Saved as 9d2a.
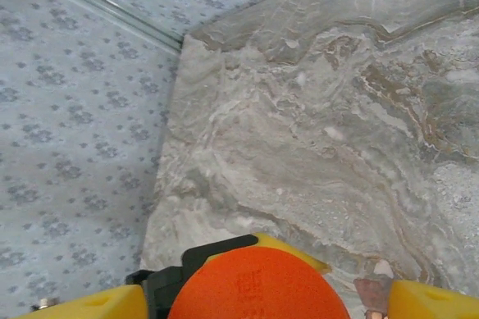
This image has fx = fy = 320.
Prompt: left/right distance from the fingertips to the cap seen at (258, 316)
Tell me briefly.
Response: Something like 0.2cm left.

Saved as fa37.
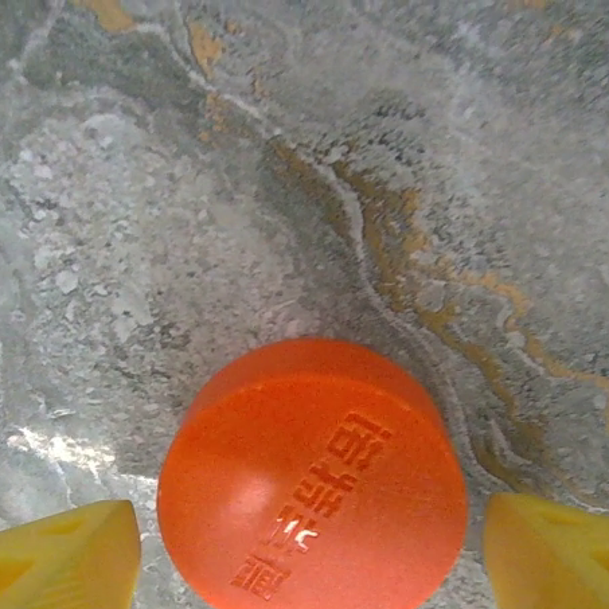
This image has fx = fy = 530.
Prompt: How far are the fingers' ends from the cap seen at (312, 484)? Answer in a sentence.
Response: The fingertips are 1.5cm from the cap seen at (312, 484).

